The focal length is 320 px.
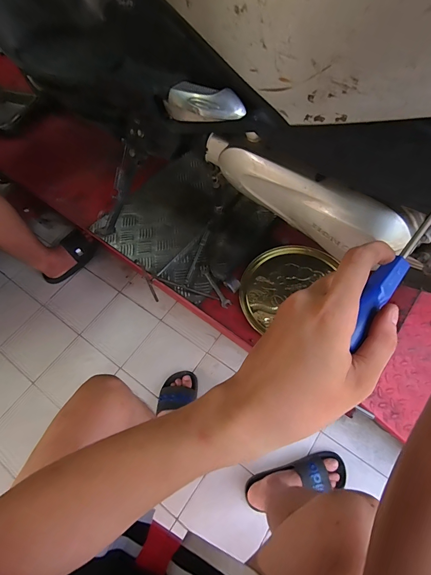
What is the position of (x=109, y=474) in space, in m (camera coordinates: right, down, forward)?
(-0.072, 0.127, 0.217)

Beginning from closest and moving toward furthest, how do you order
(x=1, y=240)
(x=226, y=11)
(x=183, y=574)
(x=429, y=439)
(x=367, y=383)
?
(x=367, y=383) → (x=429, y=439) → (x=226, y=11) → (x=183, y=574) → (x=1, y=240)

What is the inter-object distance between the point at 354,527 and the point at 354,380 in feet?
0.952

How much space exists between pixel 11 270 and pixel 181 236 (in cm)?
82.1

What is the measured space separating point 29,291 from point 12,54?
73.6 cm

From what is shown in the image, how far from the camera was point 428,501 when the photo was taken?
0.885 ft

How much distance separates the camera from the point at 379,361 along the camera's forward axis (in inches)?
7.81

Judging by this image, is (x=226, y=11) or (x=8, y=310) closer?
(x=226, y=11)

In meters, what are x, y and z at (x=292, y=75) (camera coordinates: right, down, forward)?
(0.077, -0.213, 0.322)

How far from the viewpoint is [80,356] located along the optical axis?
1048mm

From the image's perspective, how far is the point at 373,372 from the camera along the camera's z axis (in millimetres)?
197

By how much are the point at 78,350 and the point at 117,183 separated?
63.8 cm

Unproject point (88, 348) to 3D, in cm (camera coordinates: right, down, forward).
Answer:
(-42.2, 20.2, 106.4)

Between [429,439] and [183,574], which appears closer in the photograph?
[429,439]

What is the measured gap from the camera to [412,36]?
24.7 centimetres

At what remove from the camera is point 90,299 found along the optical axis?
116.0 cm

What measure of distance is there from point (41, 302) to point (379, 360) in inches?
47.71

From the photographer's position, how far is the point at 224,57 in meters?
0.358

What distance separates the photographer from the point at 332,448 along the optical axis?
862 mm

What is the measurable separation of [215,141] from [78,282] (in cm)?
85.6

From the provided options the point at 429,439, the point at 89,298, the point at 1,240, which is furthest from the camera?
the point at 89,298

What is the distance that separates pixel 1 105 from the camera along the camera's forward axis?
4.108ft
